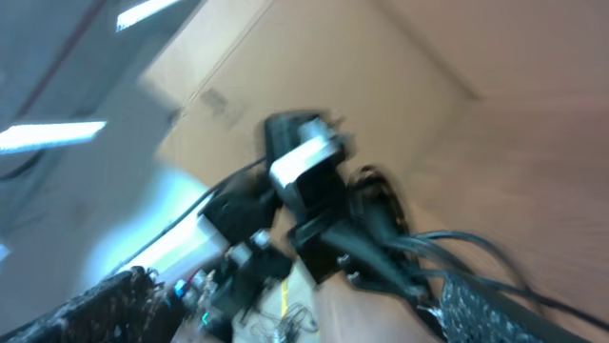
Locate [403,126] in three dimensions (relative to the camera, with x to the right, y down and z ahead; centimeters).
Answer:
(33.1, -14.1, 100.4)

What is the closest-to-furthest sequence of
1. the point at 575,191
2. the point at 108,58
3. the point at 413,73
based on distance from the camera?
the point at 575,191 < the point at 413,73 < the point at 108,58

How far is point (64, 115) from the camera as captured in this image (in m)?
2.70

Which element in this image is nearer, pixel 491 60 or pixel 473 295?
pixel 473 295

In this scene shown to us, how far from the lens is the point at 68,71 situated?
8.698ft

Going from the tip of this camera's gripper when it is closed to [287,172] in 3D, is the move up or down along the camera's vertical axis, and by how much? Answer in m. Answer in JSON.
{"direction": "up", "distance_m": 0.033}

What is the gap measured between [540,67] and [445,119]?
0.37 metres

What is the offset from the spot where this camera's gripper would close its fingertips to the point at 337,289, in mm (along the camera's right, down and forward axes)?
(101, 308, 791)

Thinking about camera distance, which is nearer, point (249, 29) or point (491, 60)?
point (491, 60)

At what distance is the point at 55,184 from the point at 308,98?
289.5 cm

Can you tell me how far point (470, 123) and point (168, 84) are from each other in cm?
91.2

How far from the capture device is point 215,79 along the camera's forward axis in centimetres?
93.8

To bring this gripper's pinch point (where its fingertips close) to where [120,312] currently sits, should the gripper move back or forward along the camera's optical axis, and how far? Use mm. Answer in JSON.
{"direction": "back", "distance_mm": 22}

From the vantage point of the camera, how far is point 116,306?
0.07 m

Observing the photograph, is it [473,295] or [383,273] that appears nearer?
[473,295]

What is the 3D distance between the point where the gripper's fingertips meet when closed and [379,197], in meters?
0.19

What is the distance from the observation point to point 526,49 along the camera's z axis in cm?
62.6

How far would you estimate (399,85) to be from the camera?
0.98 m

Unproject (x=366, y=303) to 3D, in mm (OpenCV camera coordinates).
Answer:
(153, 316, 730)

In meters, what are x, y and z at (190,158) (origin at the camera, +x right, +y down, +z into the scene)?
(-0.350, -0.035, 0.971)

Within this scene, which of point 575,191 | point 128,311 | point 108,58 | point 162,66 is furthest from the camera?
point 108,58

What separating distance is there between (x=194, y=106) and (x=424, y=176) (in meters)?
0.73

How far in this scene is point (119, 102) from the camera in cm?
276.2

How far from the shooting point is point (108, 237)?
288.5cm

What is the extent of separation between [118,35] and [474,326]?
10.792 feet

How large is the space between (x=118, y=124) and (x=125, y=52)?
24.84 inches

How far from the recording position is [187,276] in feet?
1.19
